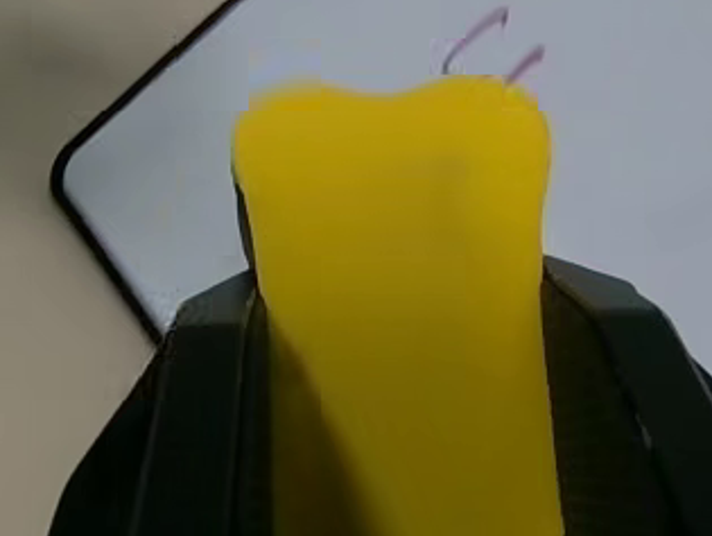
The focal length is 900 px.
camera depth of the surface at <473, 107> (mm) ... 96
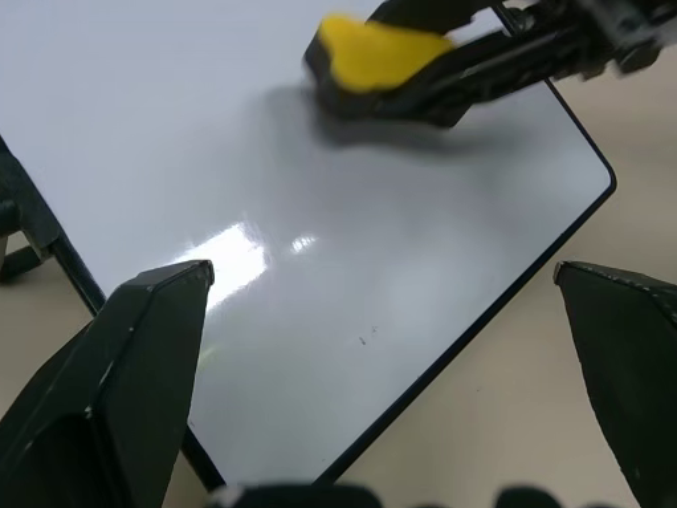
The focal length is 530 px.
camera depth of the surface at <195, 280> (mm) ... 97
